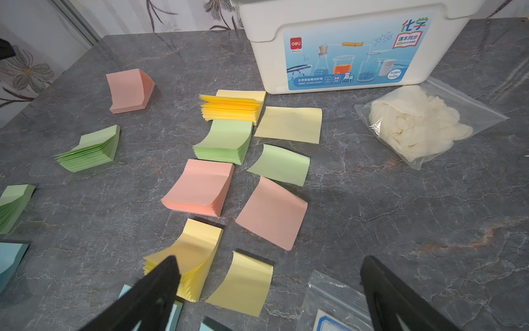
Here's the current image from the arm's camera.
If the photo is cropped starting at the lower edge, would the green page @ column 280, row 164 be removed before the pink page @ column 272, row 214? no
Turn the image a quarter turn counterclockwise. Which of the pink page @ column 272, row 214 or the green page @ column 280, row 164 would then be further right? the pink page
